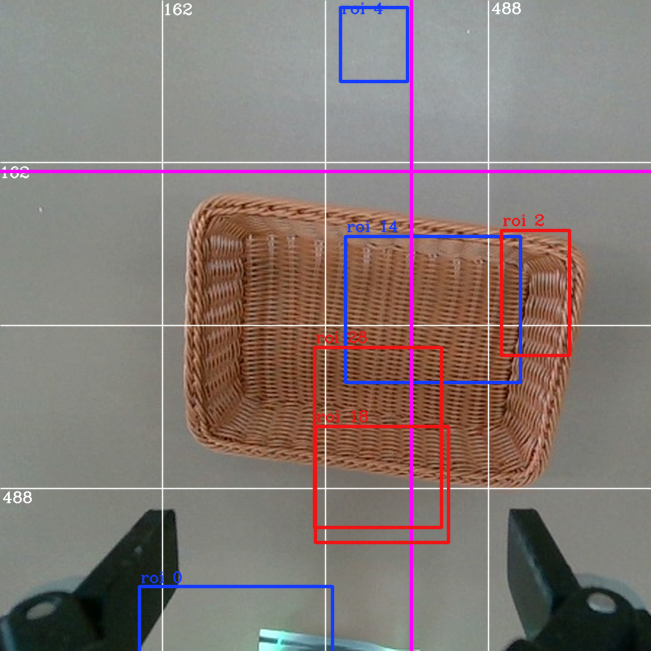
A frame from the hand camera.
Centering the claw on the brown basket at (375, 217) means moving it 0.7 cm right and 11.2 cm up.
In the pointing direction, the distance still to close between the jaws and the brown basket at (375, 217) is 31.8 cm.
